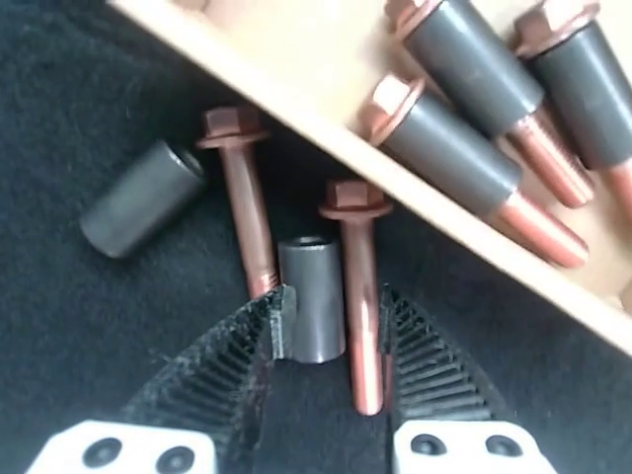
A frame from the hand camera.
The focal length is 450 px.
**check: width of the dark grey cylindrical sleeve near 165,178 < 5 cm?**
Yes

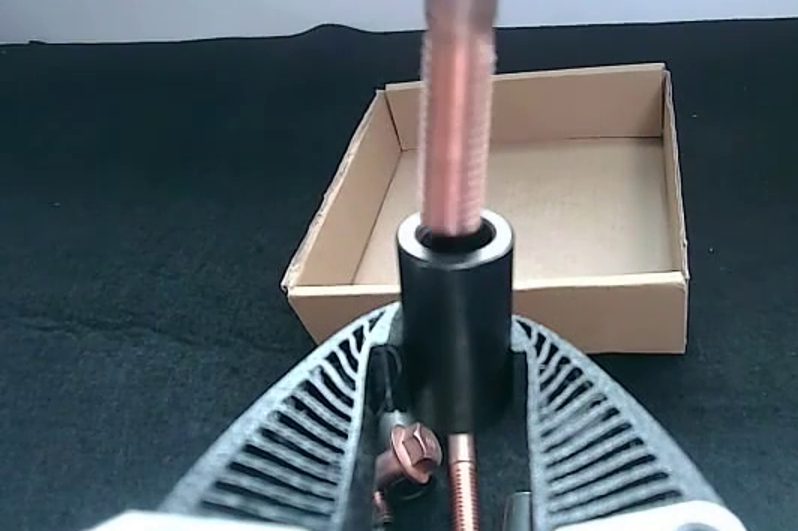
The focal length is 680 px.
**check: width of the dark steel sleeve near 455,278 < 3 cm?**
Yes

